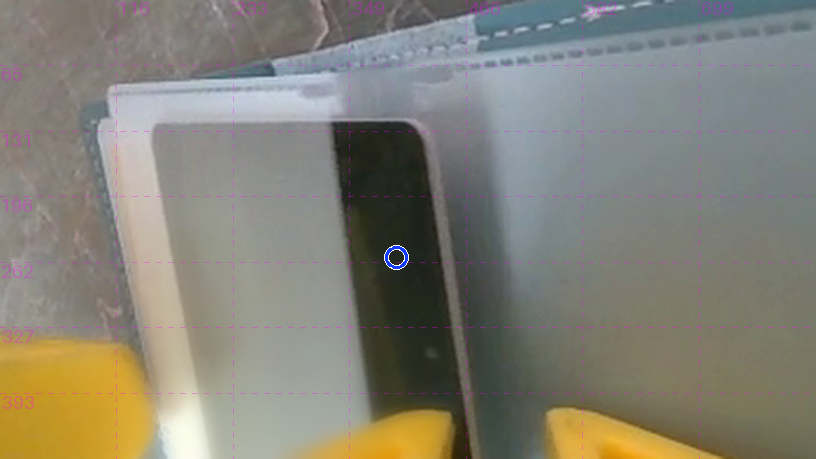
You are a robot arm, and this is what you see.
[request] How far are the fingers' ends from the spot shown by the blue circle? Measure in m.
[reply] 0.023
